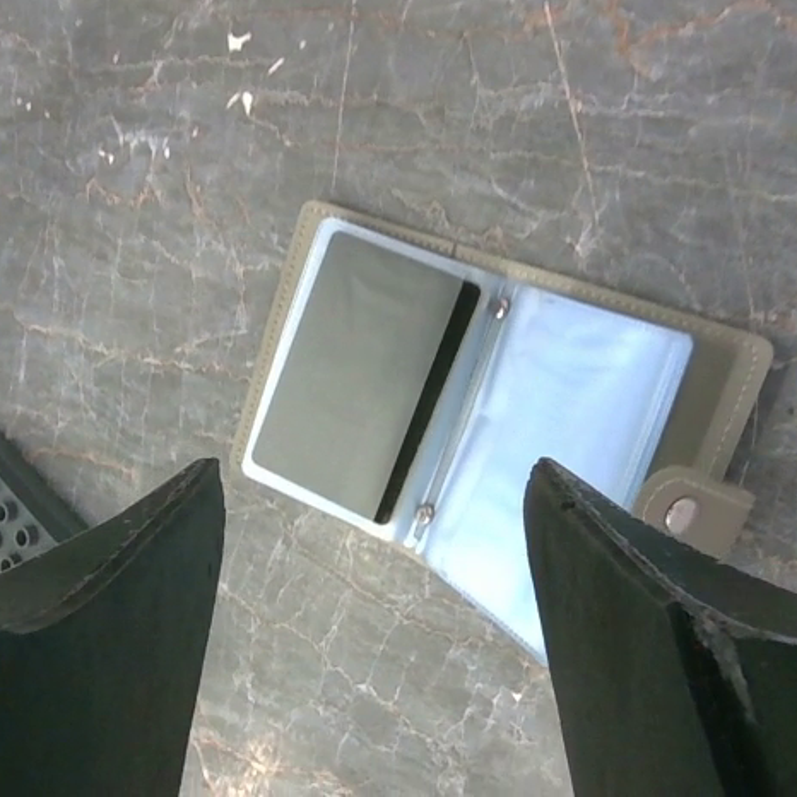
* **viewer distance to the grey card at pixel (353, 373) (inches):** 9.7
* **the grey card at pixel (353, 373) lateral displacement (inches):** left: 0.3
